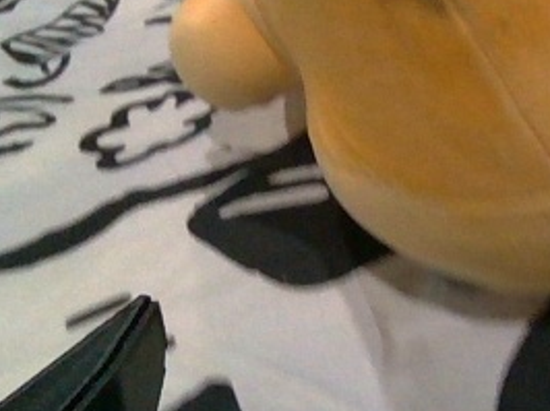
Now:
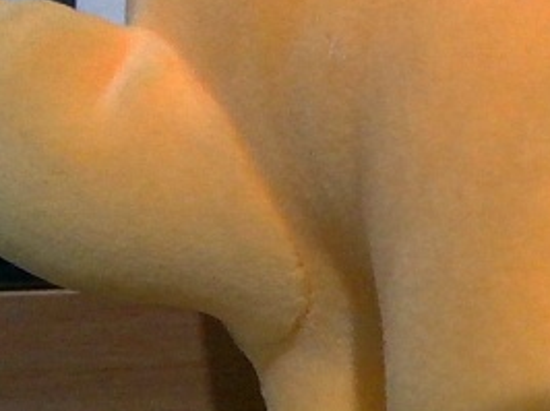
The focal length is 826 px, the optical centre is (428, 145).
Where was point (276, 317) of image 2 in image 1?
moved
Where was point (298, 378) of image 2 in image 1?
moved
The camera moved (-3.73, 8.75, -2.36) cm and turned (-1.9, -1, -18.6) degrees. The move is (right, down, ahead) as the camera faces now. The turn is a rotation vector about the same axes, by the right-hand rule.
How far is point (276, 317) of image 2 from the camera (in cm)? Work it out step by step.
Match in image 1: it moved, so can't triangulate
Depth ≈ 10.4 cm
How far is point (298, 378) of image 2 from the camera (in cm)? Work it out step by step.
Match in image 1: it moved, so can't triangulate
Depth ≈ 10.8 cm
